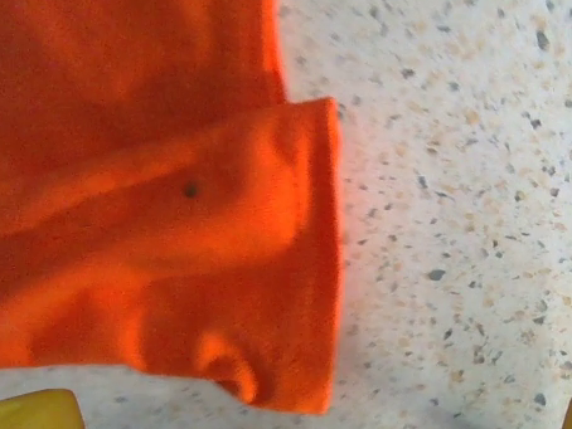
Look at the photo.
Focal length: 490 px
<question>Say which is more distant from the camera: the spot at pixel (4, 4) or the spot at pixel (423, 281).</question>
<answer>The spot at pixel (4, 4).</answer>
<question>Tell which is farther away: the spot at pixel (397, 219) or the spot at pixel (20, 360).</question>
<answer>The spot at pixel (20, 360).</answer>
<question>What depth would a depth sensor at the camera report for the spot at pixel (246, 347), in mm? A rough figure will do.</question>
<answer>Approximately 163 mm.</answer>
